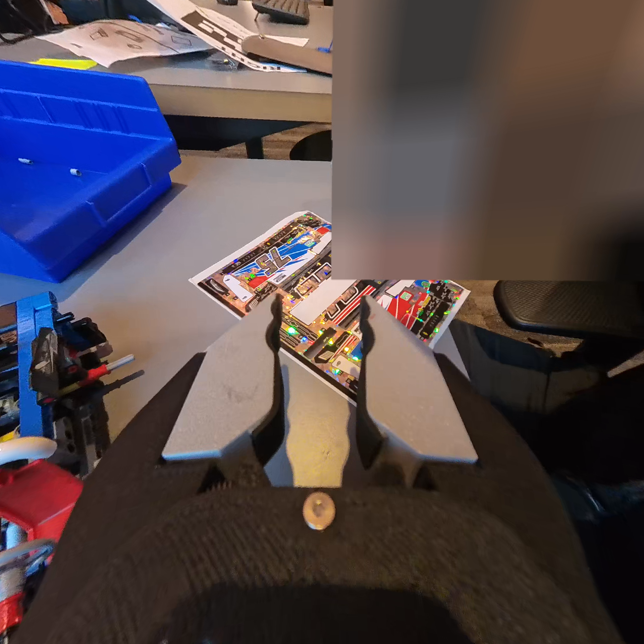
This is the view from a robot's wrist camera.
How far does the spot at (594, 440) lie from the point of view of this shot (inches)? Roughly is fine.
~8 inches.
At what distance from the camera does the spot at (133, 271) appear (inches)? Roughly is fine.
~10 inches.
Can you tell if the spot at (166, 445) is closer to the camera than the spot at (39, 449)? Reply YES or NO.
YES.
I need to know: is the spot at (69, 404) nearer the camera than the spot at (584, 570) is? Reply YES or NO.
NO.
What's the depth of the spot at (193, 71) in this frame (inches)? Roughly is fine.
~15 inches.
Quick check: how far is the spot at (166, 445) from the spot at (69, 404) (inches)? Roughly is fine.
~6 inches.
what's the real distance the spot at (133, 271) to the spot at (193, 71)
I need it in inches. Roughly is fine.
~13 inches.
